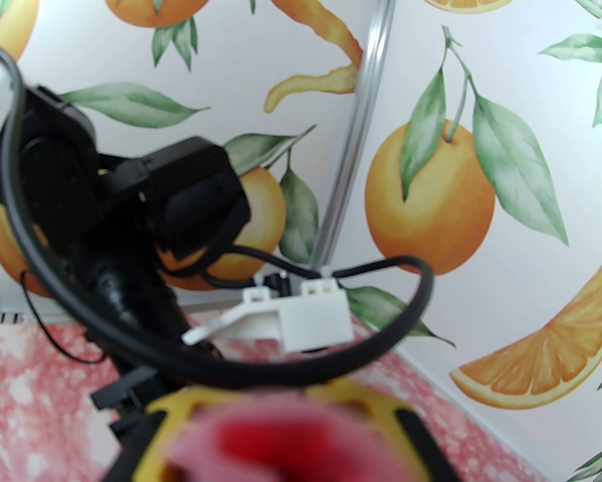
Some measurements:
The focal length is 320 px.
Checking: how far is the pink utility knife at x=291, y=442 from my camera right now? Measure in m. A rough figure will do. Format: JSON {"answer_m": 0.05}
How much farther away does the point at x=44, y=309 sit than the point at x=235, y=366? Measure in m. A rough figure will do. Format: JSON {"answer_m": 0.37}
depth from camera for the point at x=155, y=181
Measure in m. A rough figure will do. Format: JSON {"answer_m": 0.16}
how far away is the point at x=389, y=127 from the camera in this shot
Measure in m. A rough figure will do. Format: JSON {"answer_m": 0.56}
